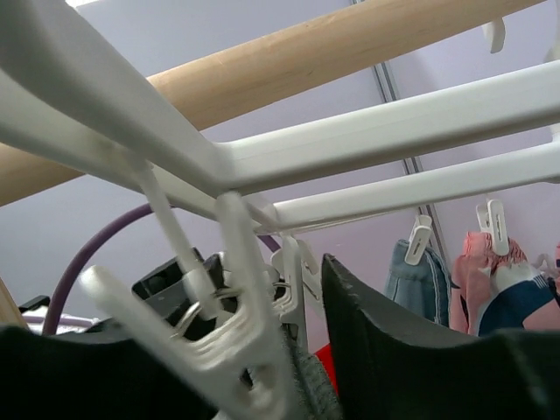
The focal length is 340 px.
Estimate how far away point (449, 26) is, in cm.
16.0
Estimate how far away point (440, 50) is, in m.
0.629
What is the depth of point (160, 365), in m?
0.066
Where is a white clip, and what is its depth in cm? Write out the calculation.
Location: (421, 234)
Edge pixels: (411, 264), (426, 215)
Span in the image = √((426 − 411)² + (264 − 215)²) = 51 px
True span ≈ 5.0 cm
Distance = focal length × true span ÷ span in the image = 340 × 5.0 ÷ 51 = 33.3 cm
